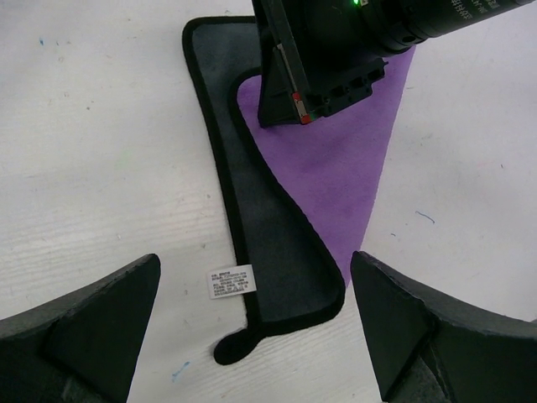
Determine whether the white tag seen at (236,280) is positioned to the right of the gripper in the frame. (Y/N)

N

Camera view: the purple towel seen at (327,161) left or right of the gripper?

right

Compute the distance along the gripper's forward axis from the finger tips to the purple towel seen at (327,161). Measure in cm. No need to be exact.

15 cm

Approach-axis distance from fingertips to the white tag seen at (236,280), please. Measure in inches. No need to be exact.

2 in

